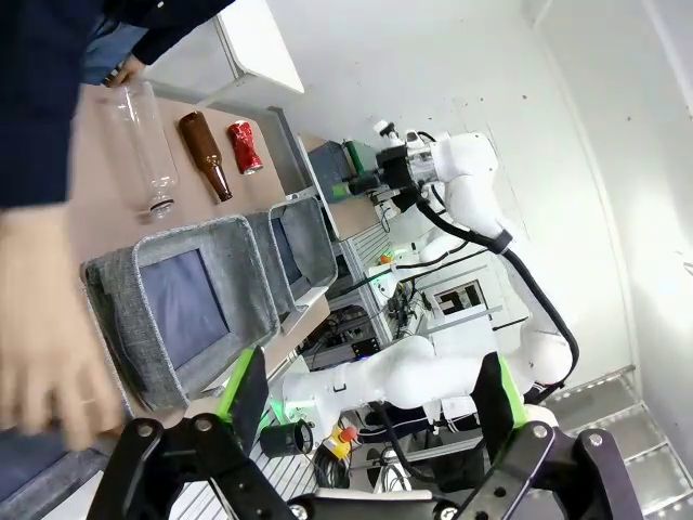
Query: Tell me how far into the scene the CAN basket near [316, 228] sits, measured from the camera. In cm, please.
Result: Approx. 99.5 centimetres
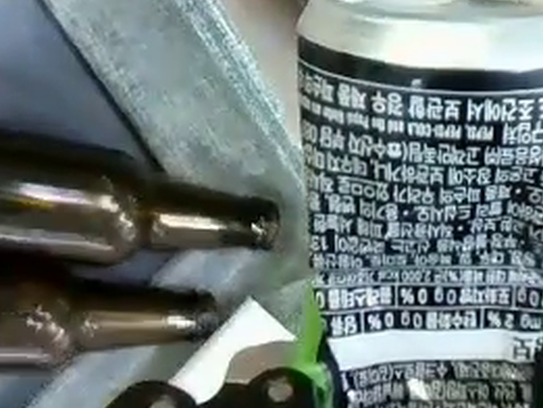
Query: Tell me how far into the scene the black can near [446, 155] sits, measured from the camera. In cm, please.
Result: Approx. 10.1 centimetres
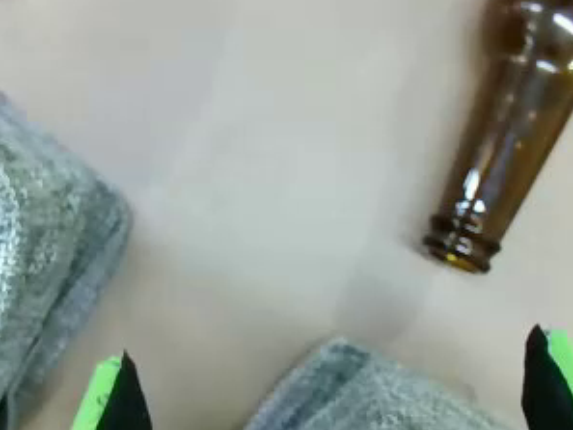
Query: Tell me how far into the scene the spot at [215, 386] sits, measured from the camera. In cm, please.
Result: Approx. 24.8 centimetres
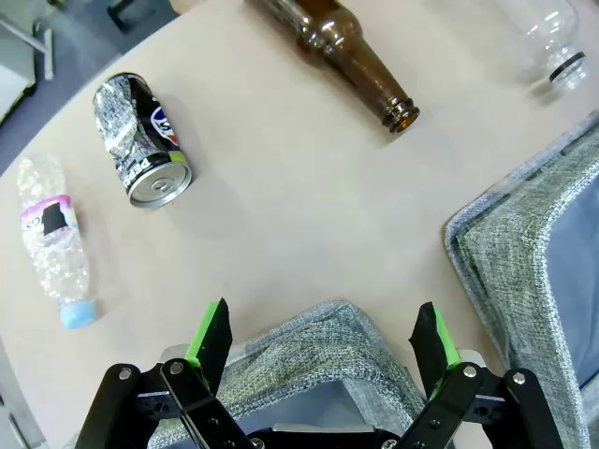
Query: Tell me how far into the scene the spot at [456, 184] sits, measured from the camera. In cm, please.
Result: Approx. 22.8 centimetres
